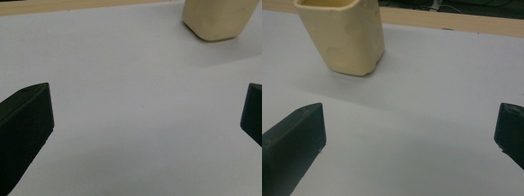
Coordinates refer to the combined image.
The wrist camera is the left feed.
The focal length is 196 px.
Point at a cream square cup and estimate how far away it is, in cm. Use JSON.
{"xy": [219, 7], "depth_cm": 26.6}
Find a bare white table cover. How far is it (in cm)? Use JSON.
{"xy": [123, 70], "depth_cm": 24.8}
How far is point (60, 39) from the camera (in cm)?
27.9
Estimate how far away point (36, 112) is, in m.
0.078
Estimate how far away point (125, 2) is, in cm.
40.4
